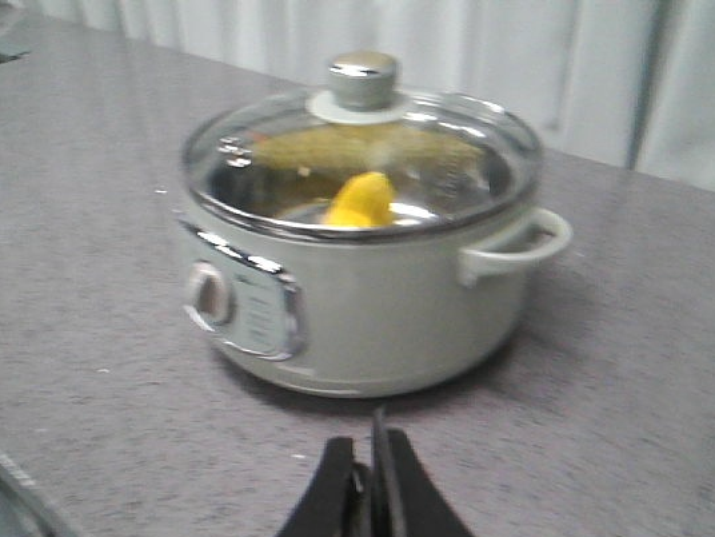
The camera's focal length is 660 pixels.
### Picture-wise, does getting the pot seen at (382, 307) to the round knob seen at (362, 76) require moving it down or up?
up

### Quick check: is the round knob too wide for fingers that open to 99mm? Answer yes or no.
no

